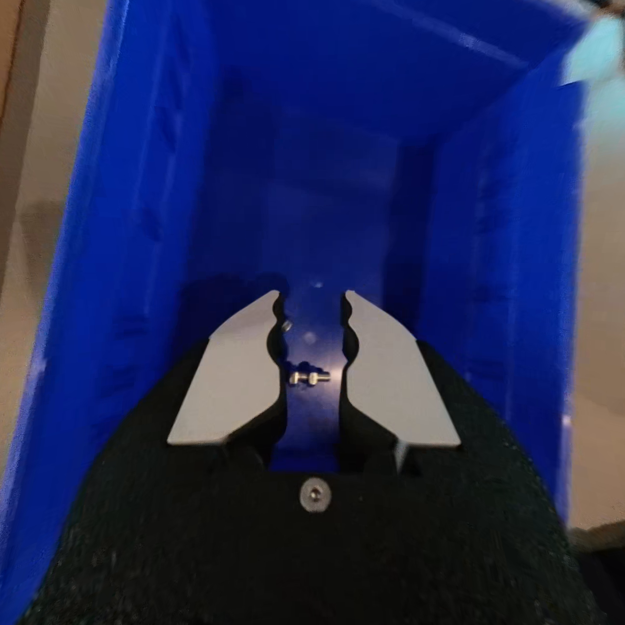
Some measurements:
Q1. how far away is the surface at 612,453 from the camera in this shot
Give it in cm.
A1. 27.2 cm

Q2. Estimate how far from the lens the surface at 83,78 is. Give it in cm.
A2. 17.2 cm

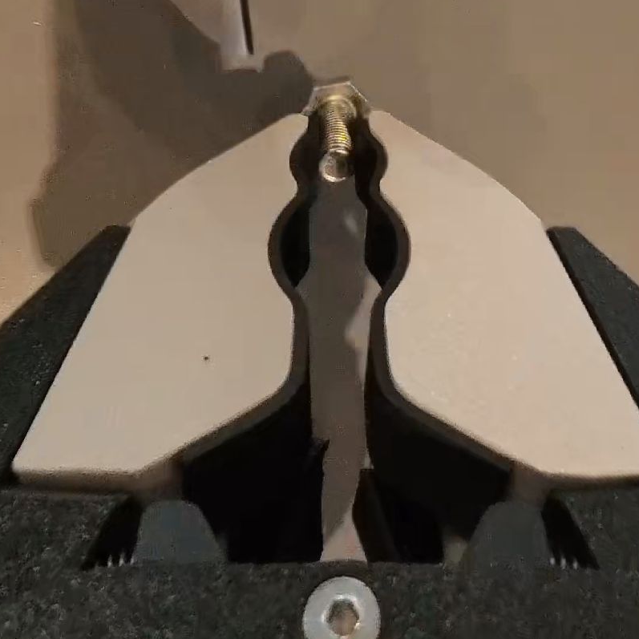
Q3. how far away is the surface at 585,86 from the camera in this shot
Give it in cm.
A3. 24.0 cm

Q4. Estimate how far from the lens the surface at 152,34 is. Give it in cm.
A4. 18.4 cm

